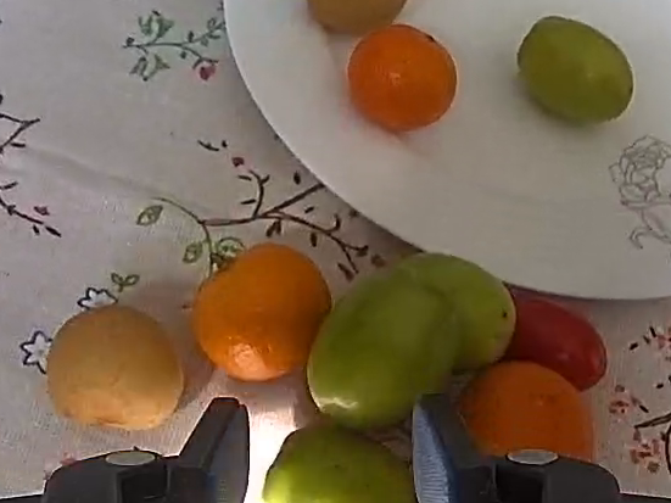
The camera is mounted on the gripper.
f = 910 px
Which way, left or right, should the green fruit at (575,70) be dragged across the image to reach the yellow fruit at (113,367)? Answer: left
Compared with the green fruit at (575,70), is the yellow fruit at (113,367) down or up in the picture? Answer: down
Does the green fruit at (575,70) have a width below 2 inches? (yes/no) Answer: yes
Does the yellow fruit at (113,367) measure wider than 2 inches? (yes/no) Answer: no
